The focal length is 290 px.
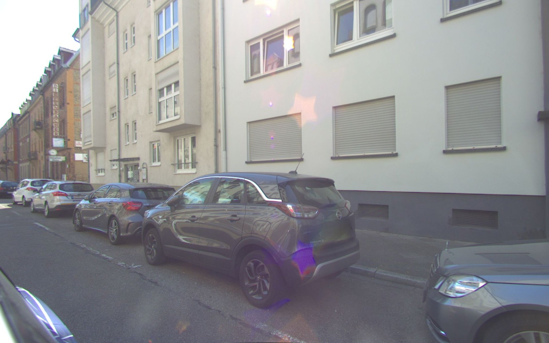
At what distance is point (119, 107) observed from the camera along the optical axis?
59.1 ft

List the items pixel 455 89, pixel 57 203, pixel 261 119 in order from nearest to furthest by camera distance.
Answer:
pixel 455 89 → pixel 261 119 → pixel 57 203

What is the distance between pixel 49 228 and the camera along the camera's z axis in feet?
30.0

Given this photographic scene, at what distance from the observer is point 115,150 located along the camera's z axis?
60.9 ft

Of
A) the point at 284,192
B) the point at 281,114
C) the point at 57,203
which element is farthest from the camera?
the point at 57,203

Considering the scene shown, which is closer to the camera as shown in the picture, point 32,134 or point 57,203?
point 57,203

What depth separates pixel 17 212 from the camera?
14.2m

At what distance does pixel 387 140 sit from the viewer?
7.02 metres

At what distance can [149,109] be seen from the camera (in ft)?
50.0

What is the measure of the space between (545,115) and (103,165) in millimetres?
22482

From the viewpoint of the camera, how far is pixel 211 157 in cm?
1132

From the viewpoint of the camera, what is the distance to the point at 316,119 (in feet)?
26.9

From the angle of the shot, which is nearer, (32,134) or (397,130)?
(397,130)

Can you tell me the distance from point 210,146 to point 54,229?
223 inches

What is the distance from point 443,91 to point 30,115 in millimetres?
54786

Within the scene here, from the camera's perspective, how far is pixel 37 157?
39.0 metres

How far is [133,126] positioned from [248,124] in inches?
394

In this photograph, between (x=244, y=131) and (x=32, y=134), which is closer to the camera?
(x=244, y=131)

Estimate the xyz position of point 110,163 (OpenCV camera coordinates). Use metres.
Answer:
(-10.83, -0.43, 19.31)

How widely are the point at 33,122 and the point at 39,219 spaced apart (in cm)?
4151

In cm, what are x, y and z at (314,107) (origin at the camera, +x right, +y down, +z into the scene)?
(127, -176, 825)

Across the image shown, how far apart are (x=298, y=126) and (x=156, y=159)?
913 cm

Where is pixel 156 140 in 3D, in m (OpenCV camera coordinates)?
(-5.80, -1.51, 14.55)
